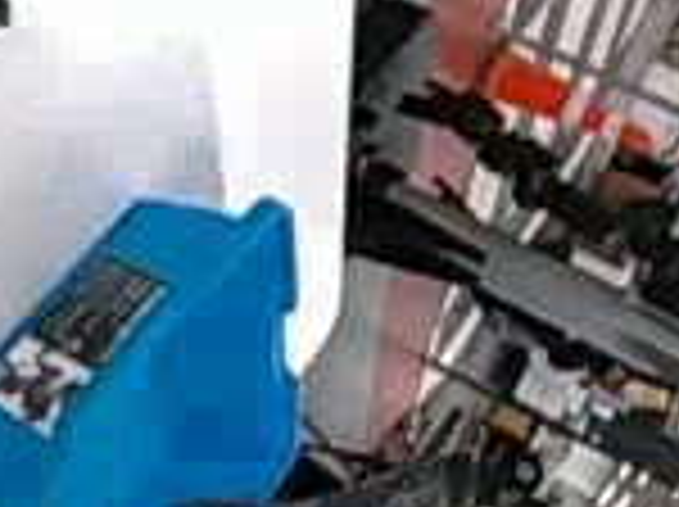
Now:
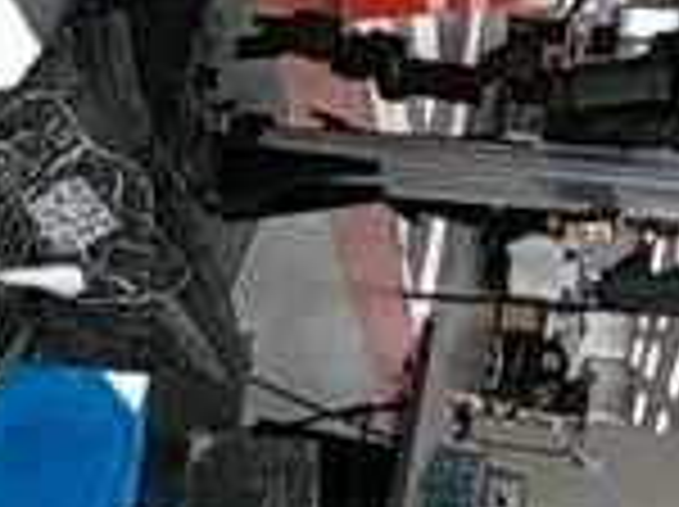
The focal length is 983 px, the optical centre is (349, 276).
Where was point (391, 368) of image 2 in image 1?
[384, 423]
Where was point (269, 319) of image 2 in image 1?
hidden
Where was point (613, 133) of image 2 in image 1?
out of view
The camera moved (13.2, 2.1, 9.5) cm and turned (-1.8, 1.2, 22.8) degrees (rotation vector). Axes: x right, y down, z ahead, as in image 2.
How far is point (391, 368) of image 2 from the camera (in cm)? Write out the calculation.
In image 1: (384, 423)
Lens distortion: small
Without the rotation = (384, 423) rotated by (1.8, -1.2, -22.8) degrees = (412, 371)
Parallax in x = 412 - 391 = 21 px
Pixels from centre = 412 - 349 = 63 px
Depth = (focal length × move right - pixels from centre × move ahead) / parallax = (983 × 13.2 - 63 × 9.5) / 21 = (12975.6 - 598.5) / 21 = 12377.1 / 21 = 589.4 cm
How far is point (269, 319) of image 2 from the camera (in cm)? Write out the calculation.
In image 1: hidden, so can't triangulate
Estimated depth ≈ 368.5 cm
